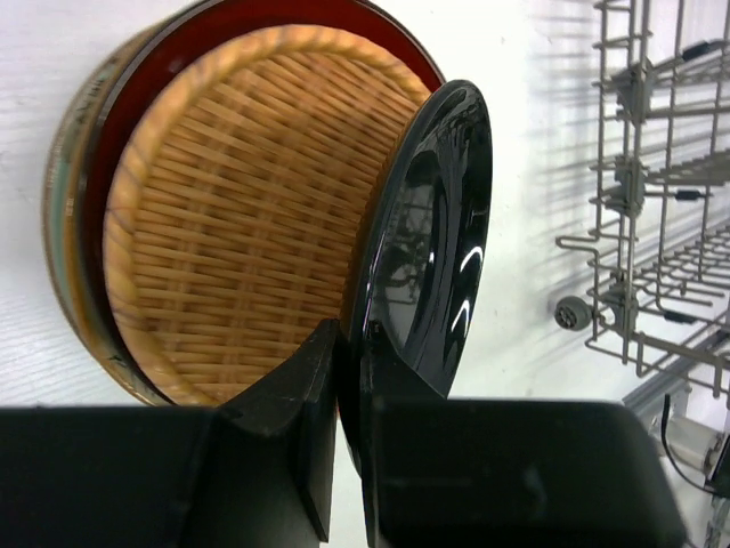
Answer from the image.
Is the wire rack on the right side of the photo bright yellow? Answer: No, it is grey.
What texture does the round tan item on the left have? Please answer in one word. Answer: Woven
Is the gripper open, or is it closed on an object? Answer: Closed on a black plate.
Which is nearer in depth, the black plate at <428, 240> or the point at <119, 119>? Return JSON. Answer: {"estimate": "point at <119, 119>"}
camera to the point at <32, 134> distance pls
I need it in m. Return JSON. Answer: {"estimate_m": 0.199}
